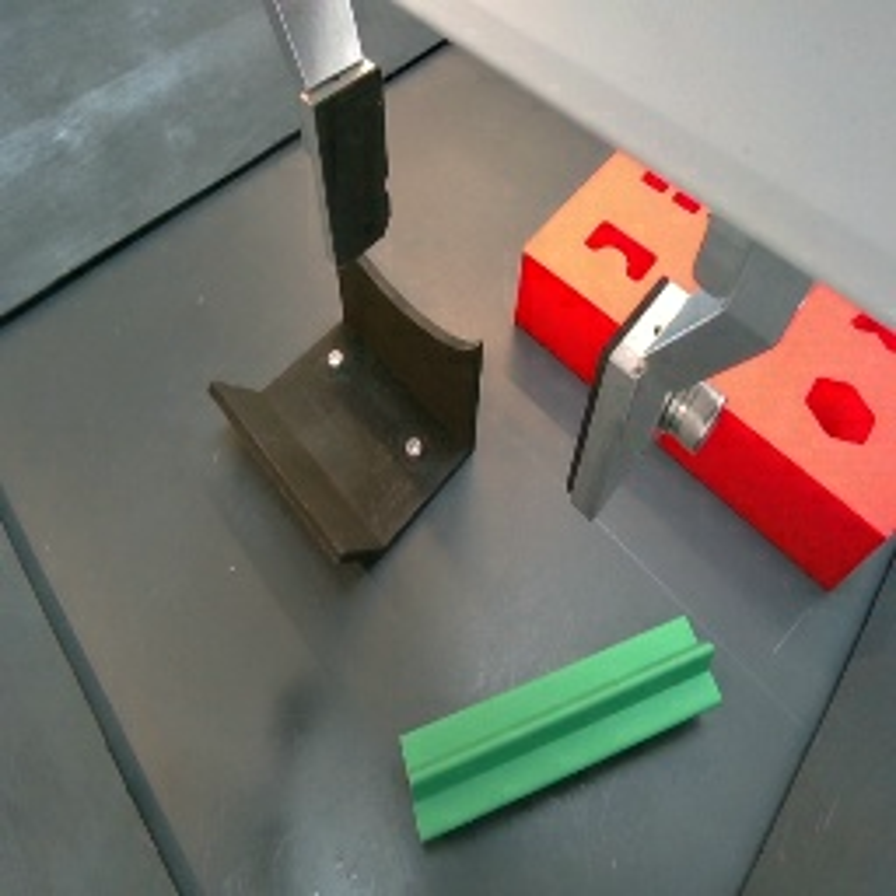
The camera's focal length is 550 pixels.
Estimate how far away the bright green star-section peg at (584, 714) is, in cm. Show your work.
Physical size: about 14.9 cm
Edge pixels: (410, 789), (713, 660)
Size in pixels = sqrt((713 - 410)^2 + (789 - 660)^2) = 329 px
Distance = focal length * physical size / size in pixels = 550 * 14.9 / 329 = 24.9 cm
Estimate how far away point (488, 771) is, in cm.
24.1
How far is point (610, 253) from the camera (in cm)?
34.9
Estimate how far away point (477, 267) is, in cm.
41.5
